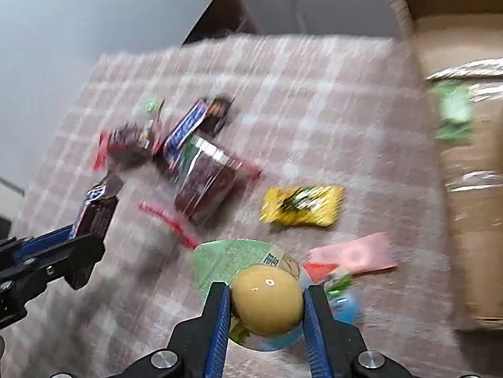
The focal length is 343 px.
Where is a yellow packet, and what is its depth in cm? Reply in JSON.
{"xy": [303, 205], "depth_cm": 21.0}
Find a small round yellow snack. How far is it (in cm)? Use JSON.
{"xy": [266, 299], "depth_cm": 11.1}
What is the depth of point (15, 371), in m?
0.27
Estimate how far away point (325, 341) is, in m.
0.09
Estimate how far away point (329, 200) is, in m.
0.21
